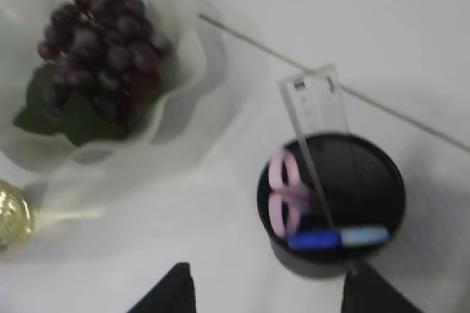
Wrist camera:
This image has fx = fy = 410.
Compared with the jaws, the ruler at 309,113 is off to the right.
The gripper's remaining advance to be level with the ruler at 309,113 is 5 in.
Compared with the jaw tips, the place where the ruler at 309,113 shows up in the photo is higher.
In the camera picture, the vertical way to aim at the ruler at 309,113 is up.
